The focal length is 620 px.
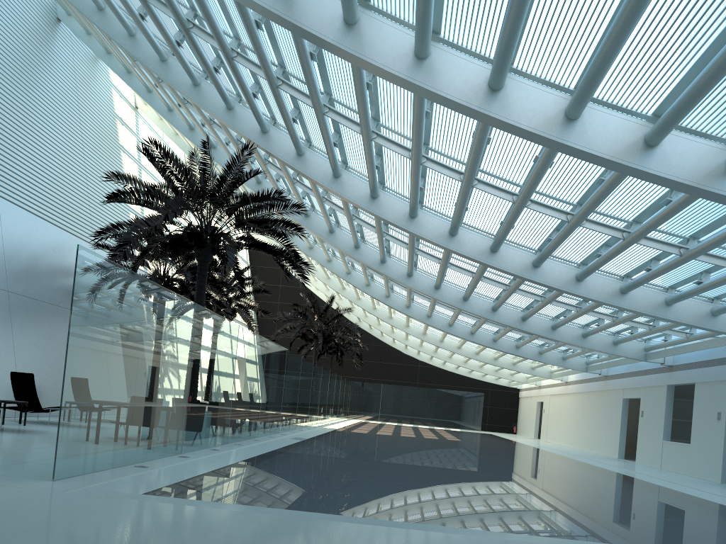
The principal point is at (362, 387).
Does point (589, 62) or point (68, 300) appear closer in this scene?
point (589, 62)

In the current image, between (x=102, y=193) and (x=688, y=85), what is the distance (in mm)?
20685

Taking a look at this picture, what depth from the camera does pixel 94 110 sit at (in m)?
22.5

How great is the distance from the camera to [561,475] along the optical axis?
14.1 metres

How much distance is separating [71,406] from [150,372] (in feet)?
7.03

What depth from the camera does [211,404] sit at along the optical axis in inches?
480

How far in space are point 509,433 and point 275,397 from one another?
28.3 meters

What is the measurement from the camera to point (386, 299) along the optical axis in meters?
25.7

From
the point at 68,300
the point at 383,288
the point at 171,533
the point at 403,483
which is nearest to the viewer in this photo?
the point at 171,533

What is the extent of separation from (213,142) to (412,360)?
26.5 m

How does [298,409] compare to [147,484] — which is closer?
[147,484]

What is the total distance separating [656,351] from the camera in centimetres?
1822

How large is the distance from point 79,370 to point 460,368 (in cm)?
3772

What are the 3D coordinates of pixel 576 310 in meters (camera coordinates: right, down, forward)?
(5.63, -2.01, 16.28)

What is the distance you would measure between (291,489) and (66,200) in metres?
16.1

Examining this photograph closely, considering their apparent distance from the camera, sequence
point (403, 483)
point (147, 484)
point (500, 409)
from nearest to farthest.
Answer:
point (147, 484) < point (403, 483) < point (500, 409)

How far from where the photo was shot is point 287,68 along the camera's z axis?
10.6m

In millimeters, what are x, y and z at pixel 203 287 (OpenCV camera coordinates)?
(-3682, -2308, 14299)

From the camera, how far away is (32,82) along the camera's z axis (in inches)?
730

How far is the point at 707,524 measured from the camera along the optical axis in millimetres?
8495

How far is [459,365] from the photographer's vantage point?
37459mm

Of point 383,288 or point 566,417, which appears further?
point 566,417

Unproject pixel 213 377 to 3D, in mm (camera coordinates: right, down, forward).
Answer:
(-2943, -177, 12131)
